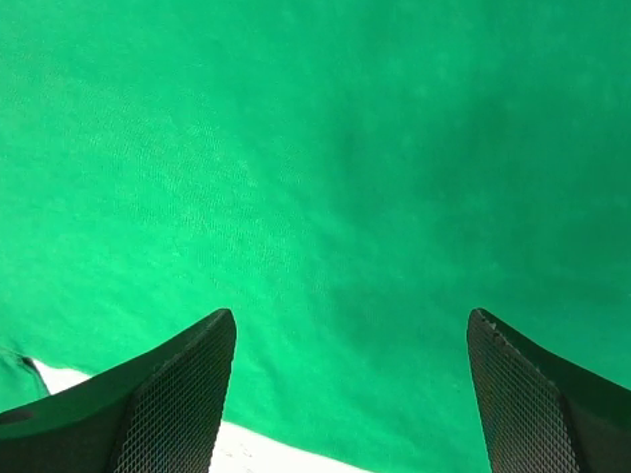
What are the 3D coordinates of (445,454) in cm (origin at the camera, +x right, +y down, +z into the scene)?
(5.5, 9.3, 21.6)

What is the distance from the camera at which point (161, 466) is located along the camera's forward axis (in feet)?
0.31

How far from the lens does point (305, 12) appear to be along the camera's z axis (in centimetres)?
15.1

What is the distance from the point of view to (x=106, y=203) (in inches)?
9.06

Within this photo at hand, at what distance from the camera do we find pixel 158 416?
9.3 cm

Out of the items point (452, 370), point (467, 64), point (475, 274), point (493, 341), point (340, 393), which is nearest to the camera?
point (493, 341)

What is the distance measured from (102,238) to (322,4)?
5.97 inches

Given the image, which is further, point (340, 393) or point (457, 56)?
point (340, 393)

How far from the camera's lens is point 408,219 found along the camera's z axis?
170mm

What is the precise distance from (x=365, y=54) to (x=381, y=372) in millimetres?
122

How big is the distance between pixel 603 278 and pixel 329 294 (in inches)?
3.75

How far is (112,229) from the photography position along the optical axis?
0.777 ft

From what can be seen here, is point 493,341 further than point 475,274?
No

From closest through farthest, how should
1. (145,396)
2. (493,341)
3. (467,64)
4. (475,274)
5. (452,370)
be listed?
(145,396), (493,341), (467,64), (475,274), (452,370)

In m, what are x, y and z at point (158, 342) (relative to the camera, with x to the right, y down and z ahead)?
(-0.077, 0.053, 0.263)

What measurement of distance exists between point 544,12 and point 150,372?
12.0 cm

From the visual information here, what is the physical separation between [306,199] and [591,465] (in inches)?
5.12

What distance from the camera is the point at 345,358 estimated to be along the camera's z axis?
8.40 inches

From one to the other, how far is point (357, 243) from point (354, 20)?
7.3 centimetres

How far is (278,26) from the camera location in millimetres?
157

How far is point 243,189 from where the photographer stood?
193 millimetres

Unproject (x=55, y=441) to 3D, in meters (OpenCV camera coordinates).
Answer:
(-0.031, 0.024, 0.063)

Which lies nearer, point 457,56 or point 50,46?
point 457,56
